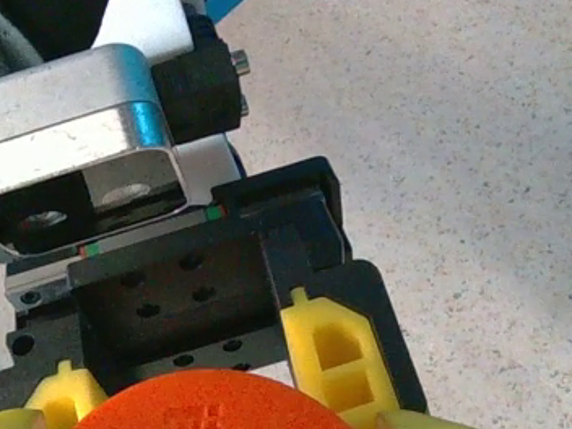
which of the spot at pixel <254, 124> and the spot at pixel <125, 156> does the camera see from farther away That's the spot at pixel <254, 124>.
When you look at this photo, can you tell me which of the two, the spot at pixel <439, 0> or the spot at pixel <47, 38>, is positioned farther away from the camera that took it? Looks like the spot at pixel <439, 0>.
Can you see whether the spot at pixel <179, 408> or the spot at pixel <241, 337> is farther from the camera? My answer is the spot at pixel <241, 337>.
